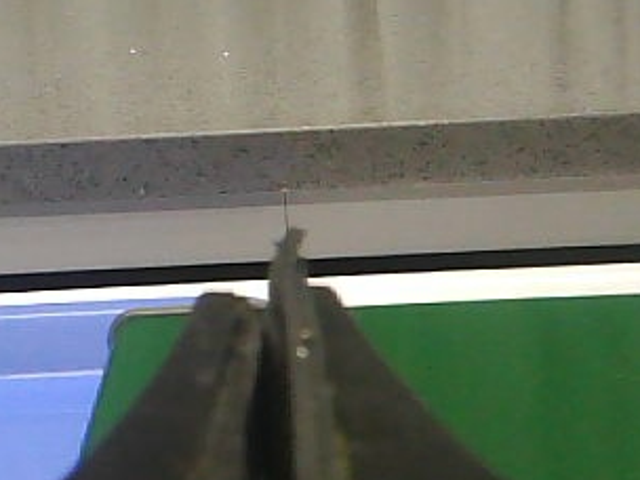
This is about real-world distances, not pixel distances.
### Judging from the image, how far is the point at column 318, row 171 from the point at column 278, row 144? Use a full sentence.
The estimated distance from the point at column 278, row 144 to the point at column 318, row 171 is 2.9 centimetres.

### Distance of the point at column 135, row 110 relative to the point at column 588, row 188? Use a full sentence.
A string stretched from the point at column 588, row 188 to the point at column 135, row 110 would measure 28.1 centimetres.

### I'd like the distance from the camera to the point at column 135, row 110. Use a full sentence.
Along the camera's viewing axis, the point at column 135, row 110 is 64.6 centimetres out.

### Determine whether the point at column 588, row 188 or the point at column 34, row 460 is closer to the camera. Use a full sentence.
In this photo, of the point at column 588, row 188 and the point at column 34, row 460, the one closer to the camera is the point at column 34, row 460.

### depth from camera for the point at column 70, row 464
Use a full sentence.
The point at column 70, row 464 lies at roughly 46.6 centimetres from the camera.

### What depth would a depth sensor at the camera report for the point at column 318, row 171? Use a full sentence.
The photo places the point at column 318, row 171 at a depth of 61.1 centimetres.

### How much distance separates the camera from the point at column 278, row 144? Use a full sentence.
In this image, the depth of the point at column 278, row 144 is roughly 60.2 centimetres.

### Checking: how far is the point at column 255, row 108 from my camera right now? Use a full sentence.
Judging by eye, the point at column 255, row 108 is 63.9 centimetres from the camera.

